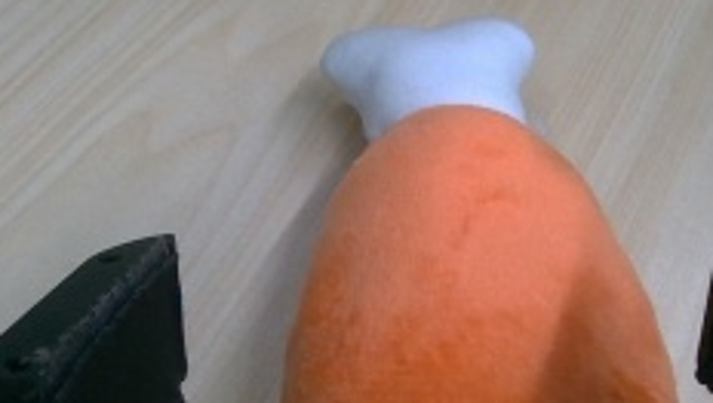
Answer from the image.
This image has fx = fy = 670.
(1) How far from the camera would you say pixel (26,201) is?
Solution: About 169 mm.
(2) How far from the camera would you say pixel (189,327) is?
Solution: About 158 mm.
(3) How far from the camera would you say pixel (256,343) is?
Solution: About 157 mm.
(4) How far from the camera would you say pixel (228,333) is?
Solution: About 158 mm.
